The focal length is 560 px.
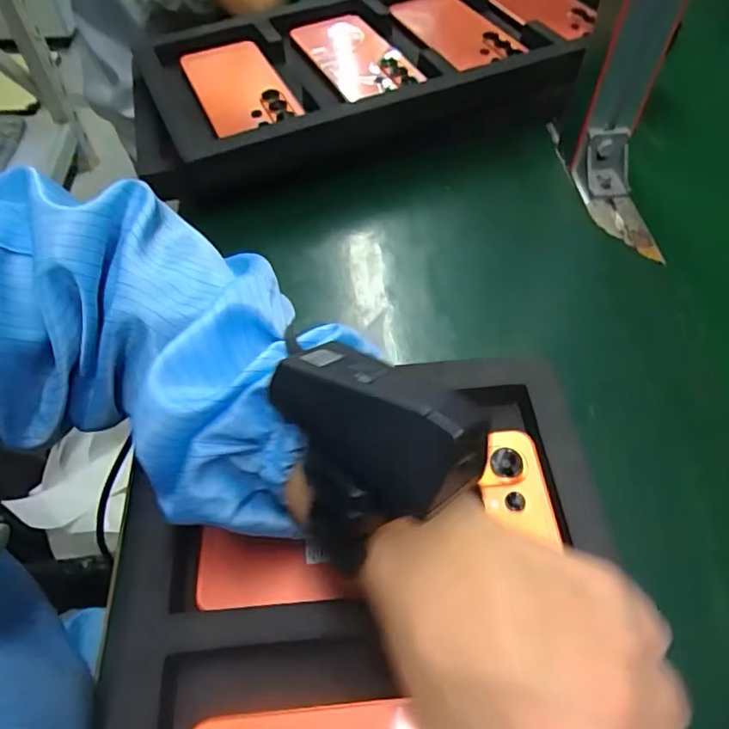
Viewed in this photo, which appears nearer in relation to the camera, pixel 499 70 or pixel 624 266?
pixel 624 266

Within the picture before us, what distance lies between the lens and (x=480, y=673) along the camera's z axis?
0.166m

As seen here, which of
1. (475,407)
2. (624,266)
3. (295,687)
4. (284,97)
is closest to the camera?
(295,687)

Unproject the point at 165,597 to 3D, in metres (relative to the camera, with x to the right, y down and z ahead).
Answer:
(-0.088, 0.103, 0.247)

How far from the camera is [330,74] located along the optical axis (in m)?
0.533

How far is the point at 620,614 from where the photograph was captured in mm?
182

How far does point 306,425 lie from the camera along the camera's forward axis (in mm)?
178

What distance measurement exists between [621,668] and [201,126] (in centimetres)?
46.3

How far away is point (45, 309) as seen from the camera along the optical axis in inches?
8.71

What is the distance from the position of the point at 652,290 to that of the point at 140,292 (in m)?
0.370

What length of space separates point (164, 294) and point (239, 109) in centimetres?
33.7

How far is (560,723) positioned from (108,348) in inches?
8.16

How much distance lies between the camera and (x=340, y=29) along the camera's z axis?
1.841ft

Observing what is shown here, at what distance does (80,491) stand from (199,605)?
34.7 cm

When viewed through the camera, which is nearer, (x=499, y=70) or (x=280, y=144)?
(x=280, y=144)

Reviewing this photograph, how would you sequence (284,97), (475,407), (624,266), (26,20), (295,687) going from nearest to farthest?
(295,687), (475,407), (624,266), (284,97), (26,20)

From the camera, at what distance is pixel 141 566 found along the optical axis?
0.840 feet

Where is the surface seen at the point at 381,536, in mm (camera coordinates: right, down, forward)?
(6, 57, 185)

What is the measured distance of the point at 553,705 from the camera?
0.511ft

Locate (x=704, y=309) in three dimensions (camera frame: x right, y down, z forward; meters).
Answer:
(0.251, -0.040, 0.412)

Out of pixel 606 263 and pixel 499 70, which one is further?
pixel 499 70

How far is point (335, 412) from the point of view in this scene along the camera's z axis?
0.560ft

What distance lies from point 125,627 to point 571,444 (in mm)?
225
